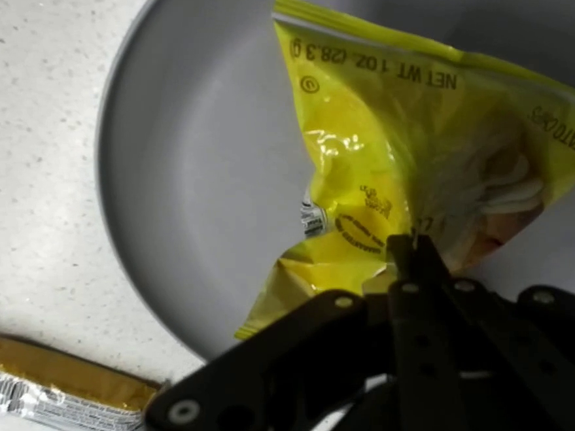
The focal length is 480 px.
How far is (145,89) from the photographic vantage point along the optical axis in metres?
0.211

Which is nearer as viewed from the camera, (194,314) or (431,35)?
(431,35)

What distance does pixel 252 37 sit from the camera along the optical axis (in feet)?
0.657

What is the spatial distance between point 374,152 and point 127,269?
0.488ft

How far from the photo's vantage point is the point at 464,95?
143 millimetres

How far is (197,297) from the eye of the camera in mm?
264

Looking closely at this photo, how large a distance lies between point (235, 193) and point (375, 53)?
11.3 centimetres

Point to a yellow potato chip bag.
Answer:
(339, 116)

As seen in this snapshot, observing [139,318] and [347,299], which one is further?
[139,318]

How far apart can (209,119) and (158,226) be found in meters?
0.062

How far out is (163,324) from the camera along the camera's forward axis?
25.9 centimetres

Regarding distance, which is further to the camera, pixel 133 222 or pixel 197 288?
pixel 197 288

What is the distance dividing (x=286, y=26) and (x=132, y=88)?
0.091 metres

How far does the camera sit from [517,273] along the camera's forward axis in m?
0.247

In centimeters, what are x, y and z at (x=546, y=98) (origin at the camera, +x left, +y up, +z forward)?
(-8.1, 3.7, 14.4)

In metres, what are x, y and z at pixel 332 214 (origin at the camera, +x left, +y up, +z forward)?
(-0.017, 0.000, 0.178)

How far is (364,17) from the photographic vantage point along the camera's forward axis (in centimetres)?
19.2

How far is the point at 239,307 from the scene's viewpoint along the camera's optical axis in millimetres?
267
